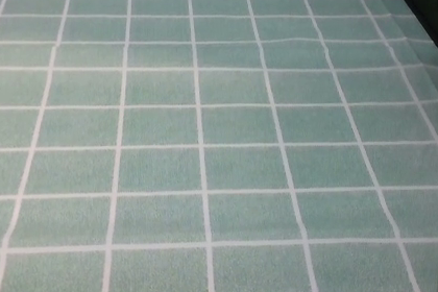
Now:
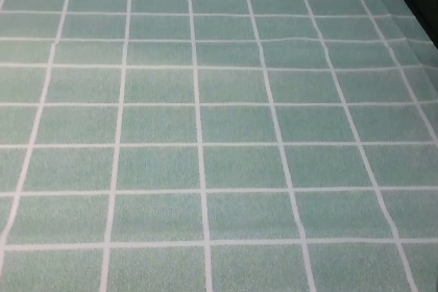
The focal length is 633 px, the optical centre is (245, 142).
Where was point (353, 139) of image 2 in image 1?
[354, 139]
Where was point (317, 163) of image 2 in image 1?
[318, 163]
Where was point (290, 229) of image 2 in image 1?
[292, 230]
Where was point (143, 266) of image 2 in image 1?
[145, 268]
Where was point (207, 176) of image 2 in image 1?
[208, 178]
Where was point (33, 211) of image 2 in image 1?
[35, 214]
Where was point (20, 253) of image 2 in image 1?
[22, 256]
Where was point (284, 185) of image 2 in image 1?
[285, 185]
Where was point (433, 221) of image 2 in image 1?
[435, 220]
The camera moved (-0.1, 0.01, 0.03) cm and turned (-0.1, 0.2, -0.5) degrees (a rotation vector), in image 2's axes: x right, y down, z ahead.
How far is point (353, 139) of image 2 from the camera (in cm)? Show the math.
In image 1: (354, 139)
Lens distortion: small
Corrected for the turn = (354, 139) rotated by (0.1, -0.2, 0.5) degrees = (352, 139)
Disparity in x = 352 - 353 = -1 px, too small to triangulate
Estimated depth: about 40.8 cm
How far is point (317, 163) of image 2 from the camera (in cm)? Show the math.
In image 1: (318, 163)
Lens distortion: small
Corrected for the turn = (318, 163) rotated by (0.1, -0.2, 0.5) degrees = (316, 163)
Disparity in x = 316 - 317 = -1 px, too small to triangulate
Estimated depth: about 38.8 cm
